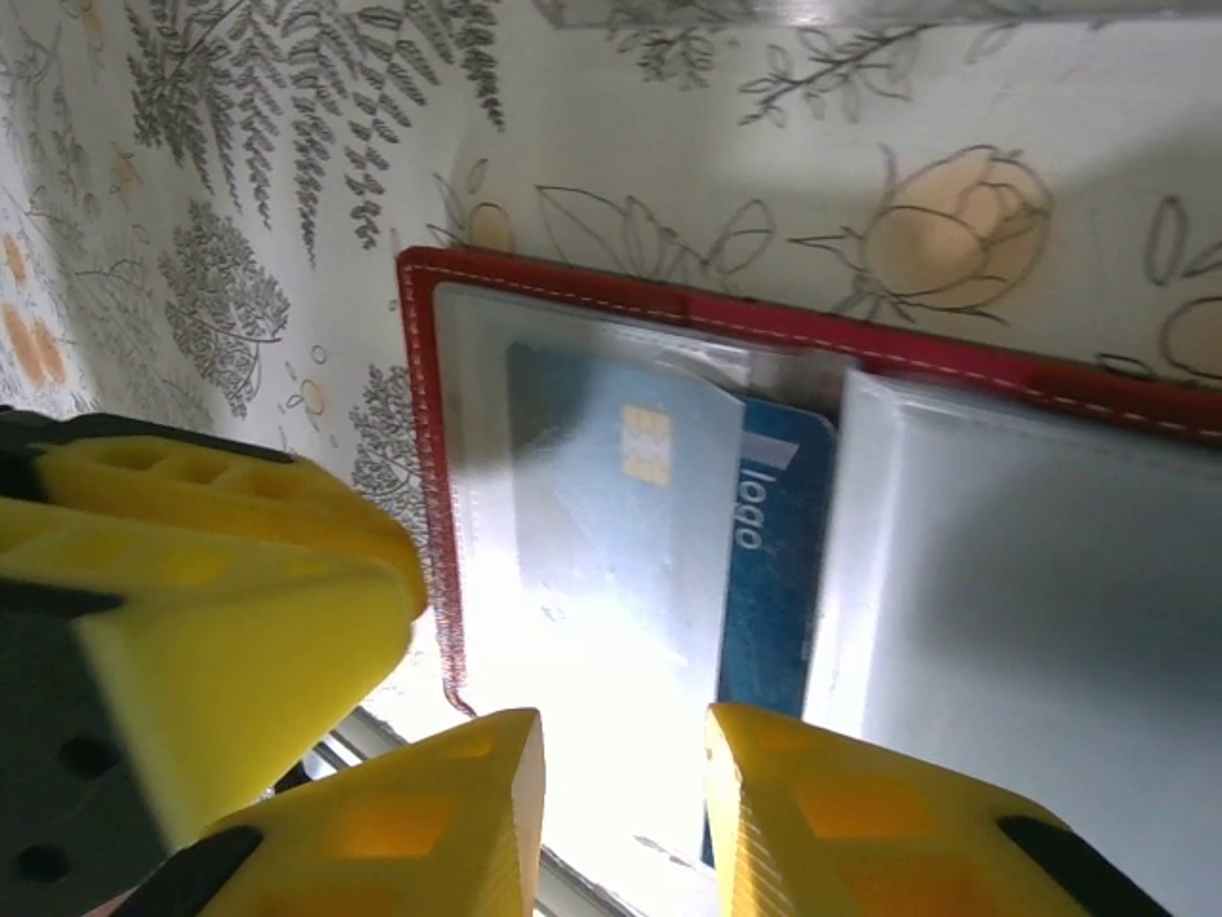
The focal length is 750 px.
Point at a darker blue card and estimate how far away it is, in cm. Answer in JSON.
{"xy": [776, 593], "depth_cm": 10.5}
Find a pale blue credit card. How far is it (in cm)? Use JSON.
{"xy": [611, 535], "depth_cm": 12.3}
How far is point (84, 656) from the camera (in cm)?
8.3
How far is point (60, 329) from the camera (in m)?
0.30
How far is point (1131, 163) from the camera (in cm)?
6.7
